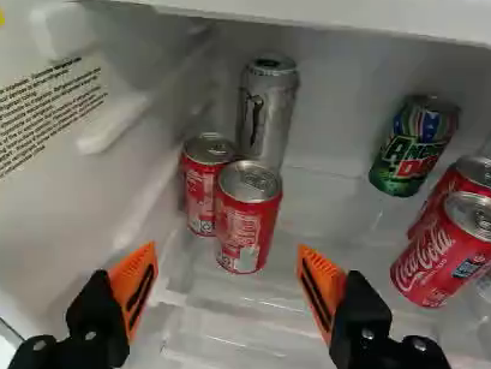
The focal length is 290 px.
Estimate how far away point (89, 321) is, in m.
0.117
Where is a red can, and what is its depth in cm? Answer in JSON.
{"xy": [246, 218], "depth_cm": 24.1}
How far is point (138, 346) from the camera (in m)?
0.308
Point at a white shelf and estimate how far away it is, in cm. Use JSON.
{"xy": [335, 0], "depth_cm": 10.4}
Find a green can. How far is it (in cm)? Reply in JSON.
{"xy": [412, 148], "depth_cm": 34.1}
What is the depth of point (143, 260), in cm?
16.8
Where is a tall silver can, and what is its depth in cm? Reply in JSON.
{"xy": [267, 113], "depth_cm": 31.0}
